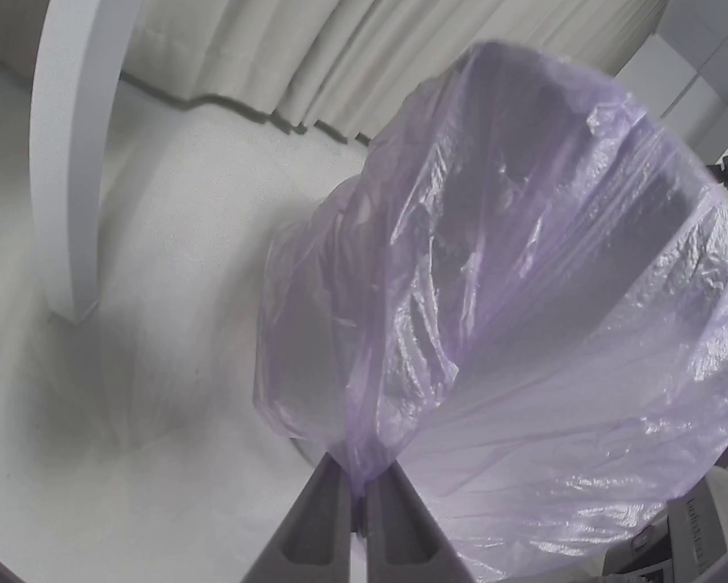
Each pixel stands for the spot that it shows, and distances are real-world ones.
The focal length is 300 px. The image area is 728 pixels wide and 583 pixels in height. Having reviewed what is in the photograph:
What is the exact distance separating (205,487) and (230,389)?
0.222 ft

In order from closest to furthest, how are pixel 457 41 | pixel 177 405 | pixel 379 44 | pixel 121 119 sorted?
pixel 177 405
pixel 121 119
pixel 379 44
pixel 457 41

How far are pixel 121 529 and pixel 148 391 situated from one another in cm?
8.2

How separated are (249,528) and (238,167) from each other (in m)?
0.42

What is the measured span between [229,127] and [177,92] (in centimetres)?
11.3

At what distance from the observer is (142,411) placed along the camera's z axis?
0.463 ft

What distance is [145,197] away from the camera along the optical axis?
245 millimetres

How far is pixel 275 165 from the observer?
45.9cm

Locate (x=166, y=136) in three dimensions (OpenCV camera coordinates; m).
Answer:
(-0.270, -0.216, 0.328)

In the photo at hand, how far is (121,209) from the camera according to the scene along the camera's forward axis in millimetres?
218

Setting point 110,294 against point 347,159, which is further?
point 347,159

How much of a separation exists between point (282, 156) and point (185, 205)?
0.27 metres

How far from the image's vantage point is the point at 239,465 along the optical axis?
0.16m

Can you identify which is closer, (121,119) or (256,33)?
(121,119)

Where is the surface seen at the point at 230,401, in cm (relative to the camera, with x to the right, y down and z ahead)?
(-9.0, 7.6, 18.3)

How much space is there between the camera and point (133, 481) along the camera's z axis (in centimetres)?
11.5

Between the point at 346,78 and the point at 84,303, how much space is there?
72.9 centimetres

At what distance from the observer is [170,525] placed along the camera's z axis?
0.11m

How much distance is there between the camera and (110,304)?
0.16 meters

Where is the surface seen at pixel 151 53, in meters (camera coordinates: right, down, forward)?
(-0.313, -0.359, 0.300)

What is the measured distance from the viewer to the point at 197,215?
277mm

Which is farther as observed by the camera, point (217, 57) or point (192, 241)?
point (217, 57)

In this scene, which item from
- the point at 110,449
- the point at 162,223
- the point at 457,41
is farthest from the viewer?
the point at 457,41
